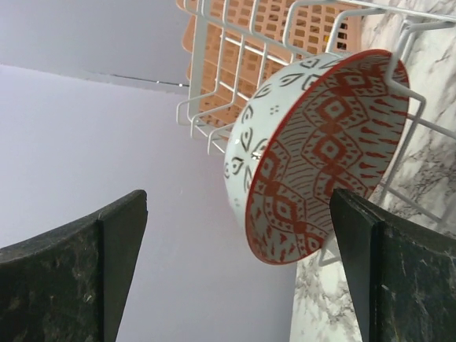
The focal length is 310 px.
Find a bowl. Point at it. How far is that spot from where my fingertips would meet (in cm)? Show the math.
Where the fingertips would meet: pixel (238, 195), depth ≈ 14.9 cm
Bowl: pixel (318, 130), depth ≈ 14.6 cm
Forward = object depth - fingertip depth = 14.6 - 14.9 = -0.3 cm
Right of the fingertips ≈ 3.8 cm
Down from the fingertips ≈ -3.1 cm
Total distance = √(forward² + right² + down²) = √((-0.3)² + 3.8² + (-3.1)²) = 4.9 cm
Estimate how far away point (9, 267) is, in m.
0.06
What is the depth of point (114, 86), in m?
0.76
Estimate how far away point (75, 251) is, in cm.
8.7
